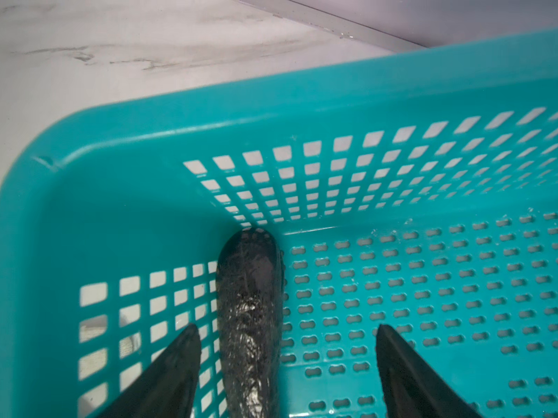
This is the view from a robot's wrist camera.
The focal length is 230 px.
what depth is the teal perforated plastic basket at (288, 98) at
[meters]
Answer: 0.067
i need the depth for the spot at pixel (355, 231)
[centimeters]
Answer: 15.8
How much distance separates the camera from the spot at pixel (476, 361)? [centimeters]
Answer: 14.1
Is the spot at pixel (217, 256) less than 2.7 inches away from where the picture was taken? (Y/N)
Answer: N.
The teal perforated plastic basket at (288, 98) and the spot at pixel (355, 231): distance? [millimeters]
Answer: 113
